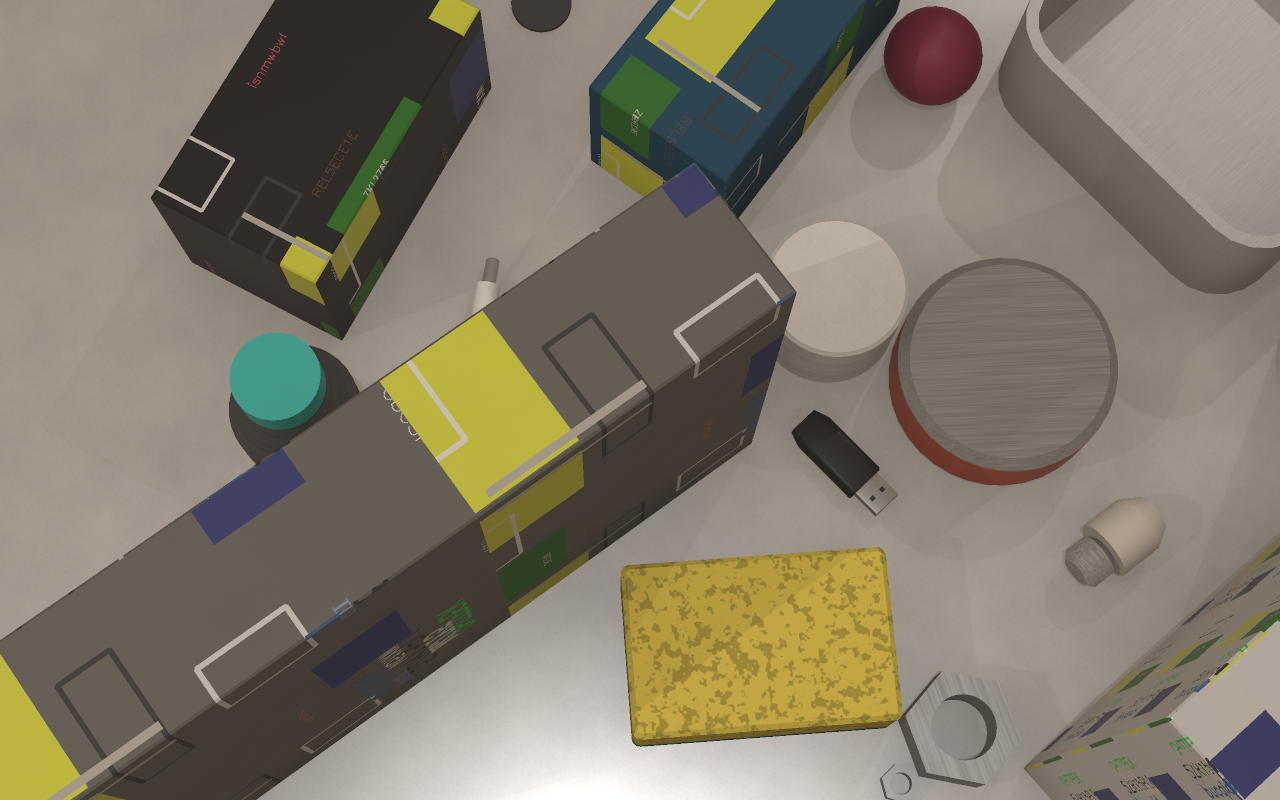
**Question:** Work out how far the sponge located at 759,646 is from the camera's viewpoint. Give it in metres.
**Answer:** ~0.742 m

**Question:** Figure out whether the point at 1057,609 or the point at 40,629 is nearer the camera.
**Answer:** the point at 40,629

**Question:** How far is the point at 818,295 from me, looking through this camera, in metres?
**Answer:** ~0.770 m

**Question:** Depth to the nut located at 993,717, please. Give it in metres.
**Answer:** ~0.754 m

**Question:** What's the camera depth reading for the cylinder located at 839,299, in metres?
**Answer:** ~0.770 m

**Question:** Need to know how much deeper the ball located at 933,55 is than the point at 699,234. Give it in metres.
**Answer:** ~0.192 m

